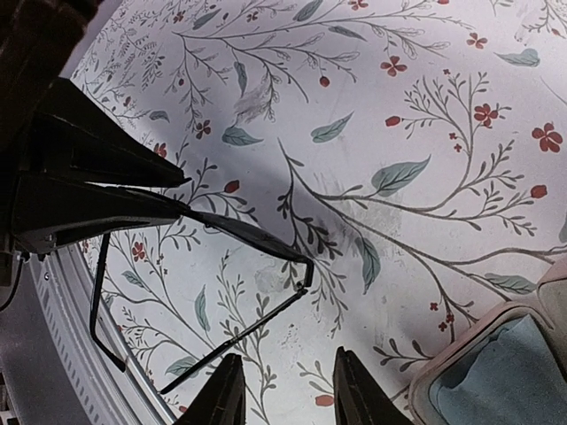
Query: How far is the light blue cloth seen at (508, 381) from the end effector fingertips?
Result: Distance is 9.6 cm.
